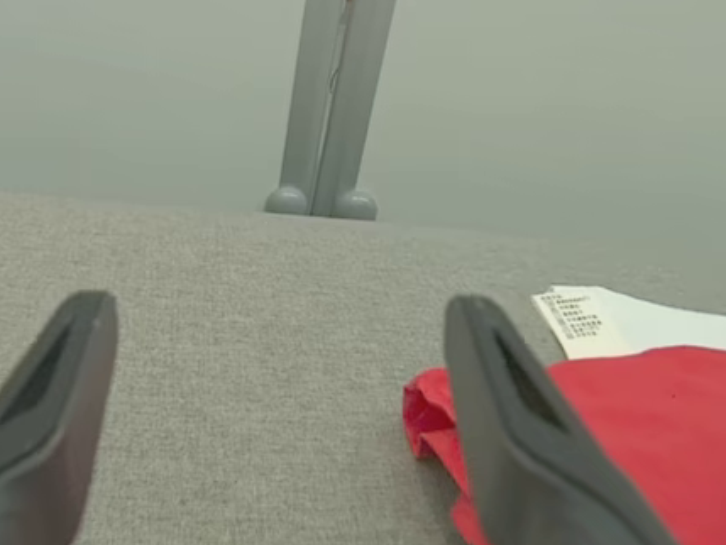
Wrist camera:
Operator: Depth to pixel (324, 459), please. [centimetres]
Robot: Around 26.9 cm.
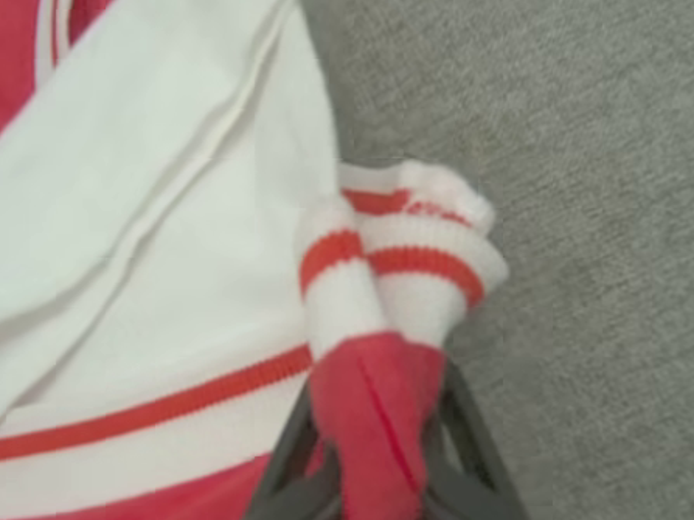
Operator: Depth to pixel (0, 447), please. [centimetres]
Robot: Around 12.5 cm.
